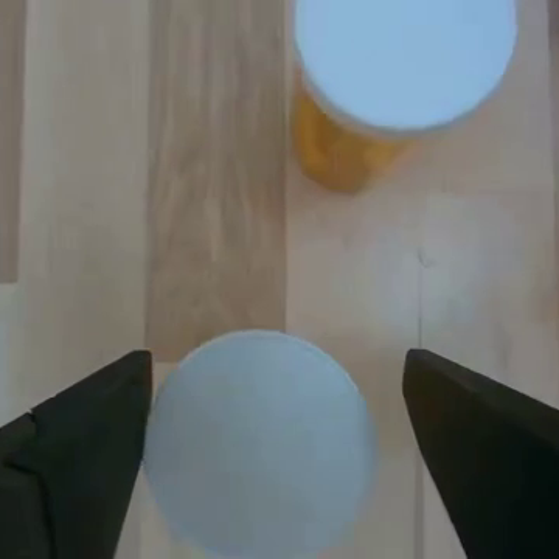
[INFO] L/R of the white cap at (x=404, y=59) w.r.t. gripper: right
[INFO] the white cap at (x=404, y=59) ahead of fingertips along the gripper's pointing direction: 1.5 centimetres
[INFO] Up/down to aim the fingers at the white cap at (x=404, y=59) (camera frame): up
